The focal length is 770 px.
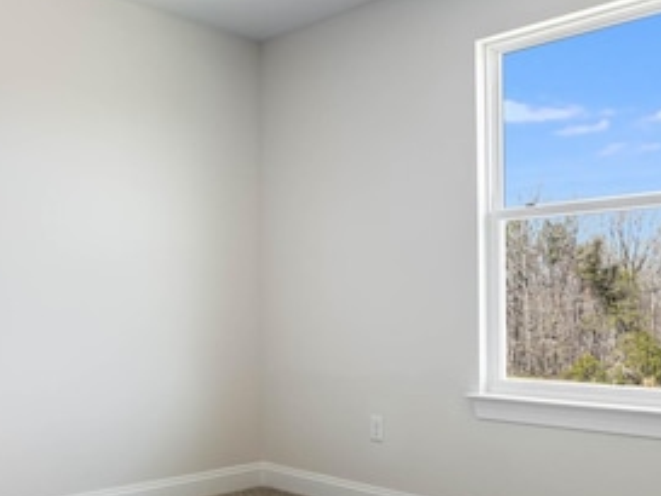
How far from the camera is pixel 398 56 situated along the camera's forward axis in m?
3.78

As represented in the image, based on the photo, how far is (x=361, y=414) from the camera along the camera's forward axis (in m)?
3.81

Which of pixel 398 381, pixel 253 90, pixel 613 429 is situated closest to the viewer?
pixel 613 429

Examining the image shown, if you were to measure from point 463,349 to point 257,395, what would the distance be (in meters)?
1.30

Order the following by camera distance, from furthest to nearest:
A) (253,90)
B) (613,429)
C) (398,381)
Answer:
(253,90)
(398,381)
(613,429)

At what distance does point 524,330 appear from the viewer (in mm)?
3460

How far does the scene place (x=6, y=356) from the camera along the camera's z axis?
10.2ft

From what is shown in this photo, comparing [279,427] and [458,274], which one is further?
[279,427]

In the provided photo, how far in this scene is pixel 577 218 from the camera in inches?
132

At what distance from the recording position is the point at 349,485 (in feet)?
12.5

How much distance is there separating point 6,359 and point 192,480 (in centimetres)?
123

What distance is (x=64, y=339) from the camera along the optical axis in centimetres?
334

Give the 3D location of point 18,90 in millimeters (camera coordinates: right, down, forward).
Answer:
(-1383, -698, 3232)

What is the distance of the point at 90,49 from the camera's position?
3.54 m

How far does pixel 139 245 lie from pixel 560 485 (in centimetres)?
213

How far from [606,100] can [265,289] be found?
1925mm

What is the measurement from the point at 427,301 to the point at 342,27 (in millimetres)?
1472

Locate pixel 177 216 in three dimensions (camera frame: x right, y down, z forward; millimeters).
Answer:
(-798, -161, 3891)

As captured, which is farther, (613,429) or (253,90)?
(253,90)

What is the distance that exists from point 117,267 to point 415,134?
1.54 metres

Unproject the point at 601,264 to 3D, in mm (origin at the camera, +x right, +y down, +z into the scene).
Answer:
(1047, 75, 3286)

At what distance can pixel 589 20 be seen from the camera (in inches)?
131

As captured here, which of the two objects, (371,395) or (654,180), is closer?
(654,180)
